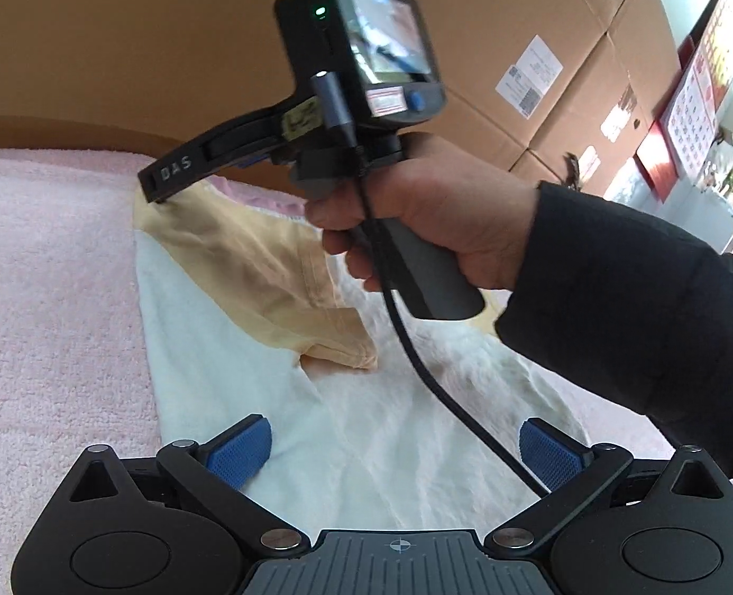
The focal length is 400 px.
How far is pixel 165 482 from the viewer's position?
0.082m

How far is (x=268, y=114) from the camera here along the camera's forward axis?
15.9 centimetres

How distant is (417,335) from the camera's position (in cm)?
27.7

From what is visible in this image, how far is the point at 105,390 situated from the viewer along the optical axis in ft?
0.432

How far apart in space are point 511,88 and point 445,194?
1.049ft

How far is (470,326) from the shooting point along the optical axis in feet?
1.093

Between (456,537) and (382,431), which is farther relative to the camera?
(382,431)

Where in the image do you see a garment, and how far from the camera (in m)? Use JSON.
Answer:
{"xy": [254, 267], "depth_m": 0.237}

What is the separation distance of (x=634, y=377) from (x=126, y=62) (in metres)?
0.401

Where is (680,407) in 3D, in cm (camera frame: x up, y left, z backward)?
(-5.6, -16.8, -15.9)

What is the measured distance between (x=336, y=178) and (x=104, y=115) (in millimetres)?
234

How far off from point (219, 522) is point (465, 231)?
16.0cm

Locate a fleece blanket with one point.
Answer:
(37, 314)

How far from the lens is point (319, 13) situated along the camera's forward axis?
0.121 m

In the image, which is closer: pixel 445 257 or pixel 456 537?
pixel 456 537

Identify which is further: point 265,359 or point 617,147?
point 617,147

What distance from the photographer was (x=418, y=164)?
0.178m

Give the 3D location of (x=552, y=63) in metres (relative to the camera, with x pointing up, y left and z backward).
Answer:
(0.291, -0.218, -0.388)

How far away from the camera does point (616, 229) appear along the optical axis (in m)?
0.167
